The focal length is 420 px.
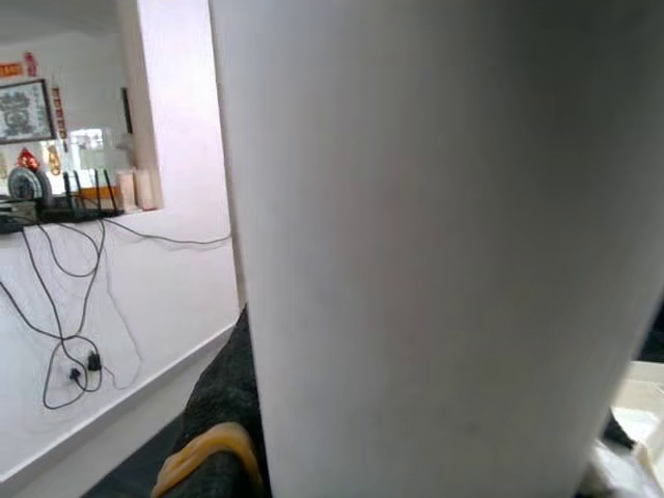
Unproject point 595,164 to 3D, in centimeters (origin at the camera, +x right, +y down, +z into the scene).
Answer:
(2.8, -0.9, 4.6)

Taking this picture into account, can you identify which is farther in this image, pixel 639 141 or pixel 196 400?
pixel 196 400

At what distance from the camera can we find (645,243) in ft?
0.166

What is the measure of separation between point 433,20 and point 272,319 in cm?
4.2

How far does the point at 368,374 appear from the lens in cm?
5.5

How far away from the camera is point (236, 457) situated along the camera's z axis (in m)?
0.064

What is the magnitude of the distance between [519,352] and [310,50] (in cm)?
4.3

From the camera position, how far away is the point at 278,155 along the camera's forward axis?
52 millimetres

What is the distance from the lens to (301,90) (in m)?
0.049

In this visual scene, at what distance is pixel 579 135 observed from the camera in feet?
0.149

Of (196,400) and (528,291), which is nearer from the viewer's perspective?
(528,291)

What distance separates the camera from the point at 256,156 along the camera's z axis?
0.054m

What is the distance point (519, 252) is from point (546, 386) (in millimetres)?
19

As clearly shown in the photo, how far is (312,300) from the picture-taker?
0.179ft

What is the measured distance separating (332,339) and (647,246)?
0.040m

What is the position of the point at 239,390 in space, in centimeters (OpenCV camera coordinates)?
(-1.6, 2.4, 7.0)

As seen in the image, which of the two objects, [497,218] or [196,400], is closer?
[497,218]

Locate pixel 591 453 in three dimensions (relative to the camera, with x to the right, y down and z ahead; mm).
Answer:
(37, 30, 60)

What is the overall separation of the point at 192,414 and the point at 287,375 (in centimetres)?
2.4

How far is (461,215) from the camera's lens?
4.8 cm

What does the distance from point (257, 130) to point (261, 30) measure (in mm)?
11
